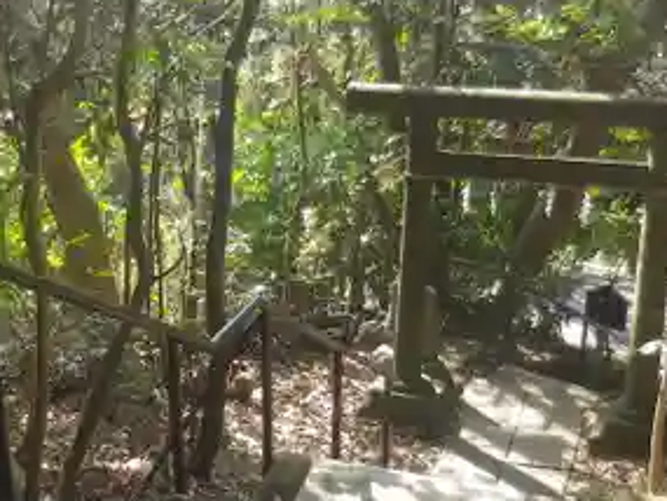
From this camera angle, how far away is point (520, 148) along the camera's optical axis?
989cm

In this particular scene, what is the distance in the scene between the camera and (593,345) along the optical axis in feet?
33.7

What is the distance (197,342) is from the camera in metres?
4.33

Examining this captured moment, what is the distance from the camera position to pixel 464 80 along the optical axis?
9.49 metres

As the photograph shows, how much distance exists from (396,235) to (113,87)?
170 inches

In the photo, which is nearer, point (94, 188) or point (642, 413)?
point (642, 413)

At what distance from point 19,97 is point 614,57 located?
4711 mm

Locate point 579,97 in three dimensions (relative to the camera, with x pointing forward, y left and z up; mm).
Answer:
(6451, -1276, 799)

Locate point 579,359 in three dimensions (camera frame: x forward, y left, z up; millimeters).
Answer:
(9636, -1933, -873)

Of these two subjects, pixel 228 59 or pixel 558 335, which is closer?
pixel 228 59

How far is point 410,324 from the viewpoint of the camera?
23.8ft

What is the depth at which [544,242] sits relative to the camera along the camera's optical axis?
973 centimetres

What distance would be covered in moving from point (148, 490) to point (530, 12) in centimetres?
568

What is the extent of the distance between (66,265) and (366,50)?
11.2 feet

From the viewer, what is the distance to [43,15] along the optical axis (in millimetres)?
5573

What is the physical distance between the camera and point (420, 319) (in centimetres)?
728

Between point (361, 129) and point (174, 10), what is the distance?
3.50 m

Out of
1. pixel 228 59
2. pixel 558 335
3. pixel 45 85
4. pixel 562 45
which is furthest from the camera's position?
pixel 558 335

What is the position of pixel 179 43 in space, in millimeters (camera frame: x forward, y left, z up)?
(6312, 828, 1103)

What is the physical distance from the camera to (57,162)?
783cm

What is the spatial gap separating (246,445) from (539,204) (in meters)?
3.70

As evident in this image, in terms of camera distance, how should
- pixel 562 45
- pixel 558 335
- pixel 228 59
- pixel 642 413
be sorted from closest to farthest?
pixel 228 59 < pixel 642 413 < pixel 562 45 < pixel 558 335
